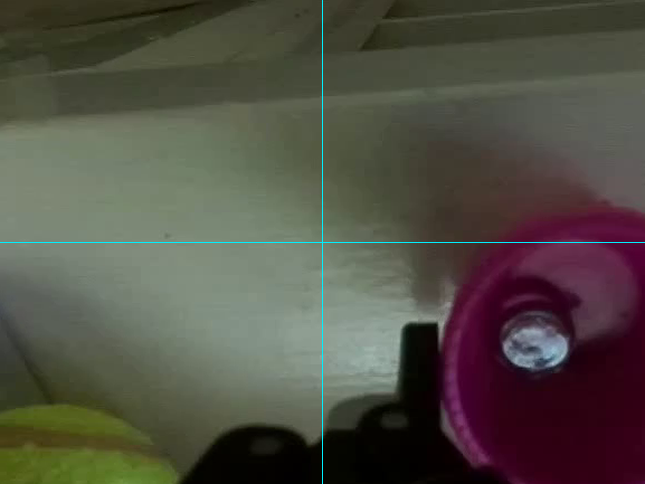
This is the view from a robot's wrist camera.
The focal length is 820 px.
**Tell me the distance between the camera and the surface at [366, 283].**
~182 mm

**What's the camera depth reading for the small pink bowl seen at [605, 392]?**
~163 mm

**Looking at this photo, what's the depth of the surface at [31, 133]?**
~179 mm

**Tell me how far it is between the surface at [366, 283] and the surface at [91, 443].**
~65 mm

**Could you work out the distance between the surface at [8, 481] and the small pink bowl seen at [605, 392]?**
~117 mm

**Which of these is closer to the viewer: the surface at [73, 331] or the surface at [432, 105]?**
the surface at [432, 105]

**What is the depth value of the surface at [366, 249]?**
~179 mm

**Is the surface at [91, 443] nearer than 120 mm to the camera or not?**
no

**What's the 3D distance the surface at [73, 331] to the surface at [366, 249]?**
~71 mm

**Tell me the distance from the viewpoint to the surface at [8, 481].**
~162 mm

